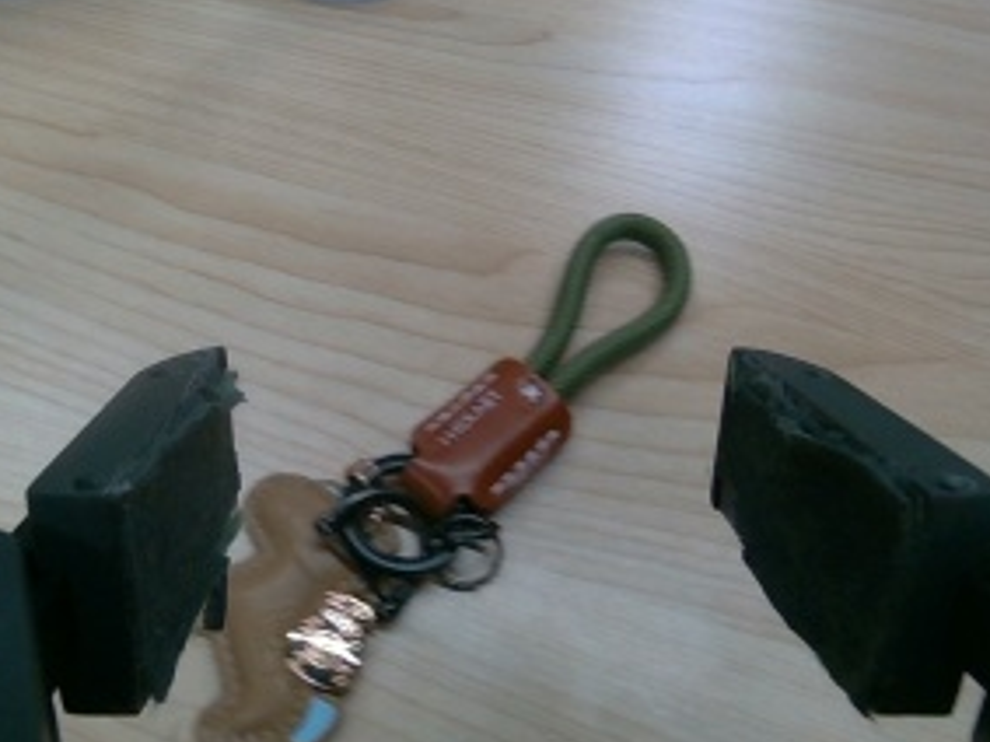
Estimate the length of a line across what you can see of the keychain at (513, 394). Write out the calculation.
Real size ≈ 15.3 cm
Edges: (220, 682), (673, 238)
Size in the image = √((673 - 220)² + (682 - 238)²) = 634 px
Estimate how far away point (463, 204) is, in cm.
21.9
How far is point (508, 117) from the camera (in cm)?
23.9
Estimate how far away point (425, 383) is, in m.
0.19
